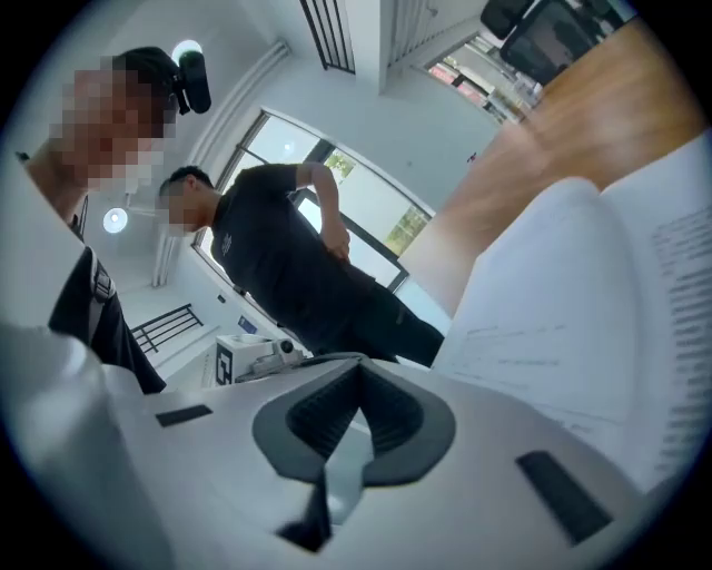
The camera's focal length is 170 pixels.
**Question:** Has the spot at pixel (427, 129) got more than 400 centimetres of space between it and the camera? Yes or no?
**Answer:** no

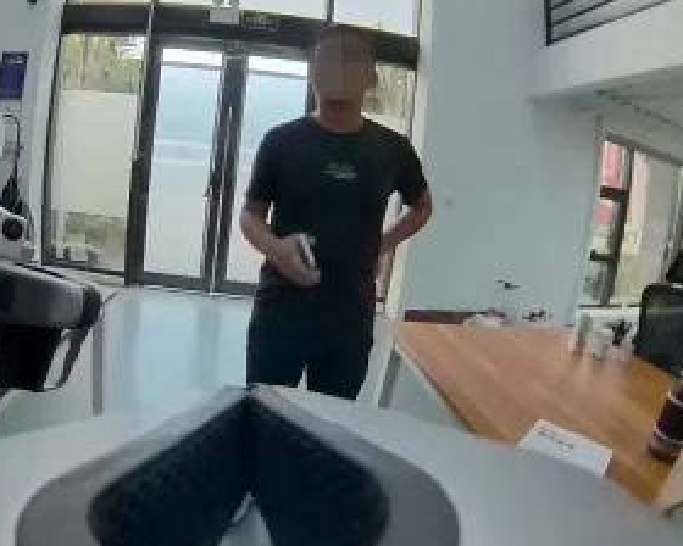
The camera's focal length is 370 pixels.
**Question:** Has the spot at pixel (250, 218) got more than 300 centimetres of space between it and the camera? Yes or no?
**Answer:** no

